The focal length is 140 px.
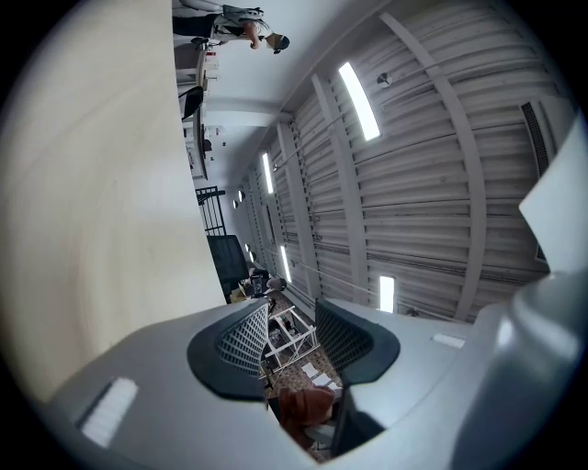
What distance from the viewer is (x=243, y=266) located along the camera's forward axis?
1.259 meters

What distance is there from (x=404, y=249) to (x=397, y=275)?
0.493 metres

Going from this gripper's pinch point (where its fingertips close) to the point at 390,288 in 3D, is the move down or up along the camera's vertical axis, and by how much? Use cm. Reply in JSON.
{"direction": "down", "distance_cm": 67.5}

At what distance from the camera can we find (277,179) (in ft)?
15.144

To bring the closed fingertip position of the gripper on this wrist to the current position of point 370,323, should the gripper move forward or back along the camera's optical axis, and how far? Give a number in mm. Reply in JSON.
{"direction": "back", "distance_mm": 48}

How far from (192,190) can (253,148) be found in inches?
207.36

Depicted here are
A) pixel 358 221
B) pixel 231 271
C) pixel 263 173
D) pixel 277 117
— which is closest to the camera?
pixel 231 271

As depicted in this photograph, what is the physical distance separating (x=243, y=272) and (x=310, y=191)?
274.7cm

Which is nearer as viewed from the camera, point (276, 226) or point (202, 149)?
point (202, 149)

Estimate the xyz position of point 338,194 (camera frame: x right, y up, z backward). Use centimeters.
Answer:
(90.4, 76.3, -268.3)

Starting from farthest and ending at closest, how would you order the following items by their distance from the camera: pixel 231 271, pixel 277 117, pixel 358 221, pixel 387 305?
1. pixel 277 117
2. pixel 358 221
3. pixel 387 305
4. pixel 231 271

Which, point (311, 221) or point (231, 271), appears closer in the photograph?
point (231, 271)

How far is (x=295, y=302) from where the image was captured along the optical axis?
4.388 metres

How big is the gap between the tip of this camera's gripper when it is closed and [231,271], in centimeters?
123.3

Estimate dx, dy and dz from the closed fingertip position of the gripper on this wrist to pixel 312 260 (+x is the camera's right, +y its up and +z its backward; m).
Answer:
(0.524, -0.748, -3.711)

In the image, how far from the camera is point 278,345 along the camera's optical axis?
256.3cm

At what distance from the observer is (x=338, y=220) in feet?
9.389

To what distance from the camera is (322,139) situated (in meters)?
2.623

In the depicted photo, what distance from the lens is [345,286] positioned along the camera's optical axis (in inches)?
119.43

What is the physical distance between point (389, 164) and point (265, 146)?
4357mm

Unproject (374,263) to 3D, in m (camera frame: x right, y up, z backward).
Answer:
(1.470, -0.590, -2.295)

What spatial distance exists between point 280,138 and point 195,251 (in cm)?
402.1

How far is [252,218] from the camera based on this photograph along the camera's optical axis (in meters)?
5.015

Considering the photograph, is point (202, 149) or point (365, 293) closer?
point (202, 149)

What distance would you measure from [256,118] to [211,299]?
4025 millimetres

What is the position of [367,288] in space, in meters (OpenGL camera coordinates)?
(1.498, -1.156, -2.498)

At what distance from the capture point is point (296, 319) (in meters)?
3.145
